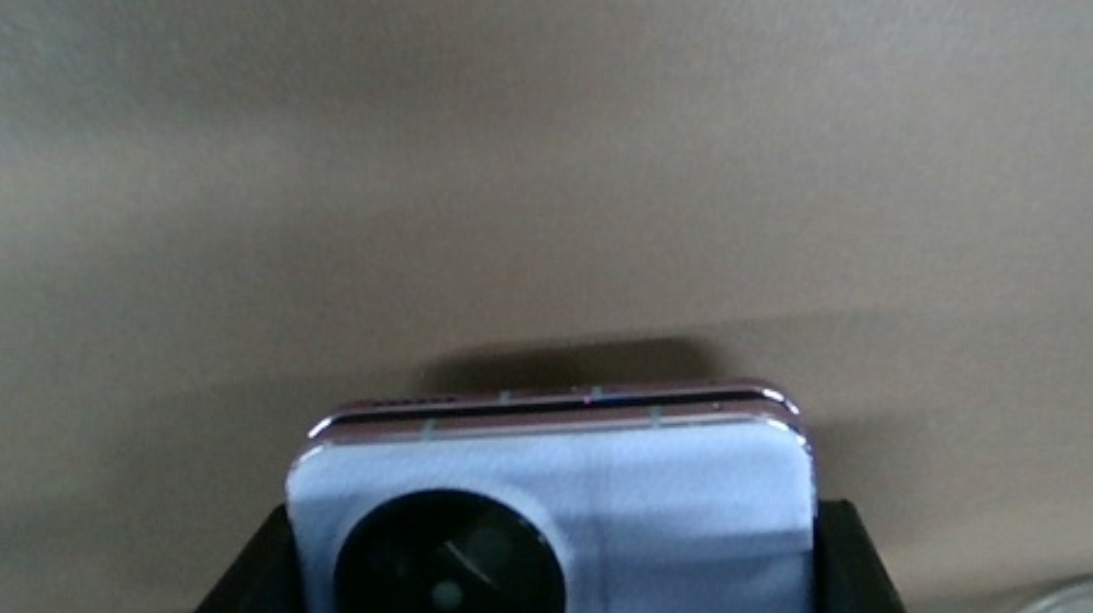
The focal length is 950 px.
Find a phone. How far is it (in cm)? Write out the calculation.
Position in the image: (561, 577)
Edges: (304, 584), (811, 572)
Size in the image = √((811 - 304)² + (584 - 572)²) = 507 px
Actual size ≈ 7.4 cm
Depth = focal length × actual size / size in the image = 950 × 7.4 / 507 = 13.9 cm
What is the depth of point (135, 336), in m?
0.153
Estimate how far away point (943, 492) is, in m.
0.173
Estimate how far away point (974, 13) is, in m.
0.153
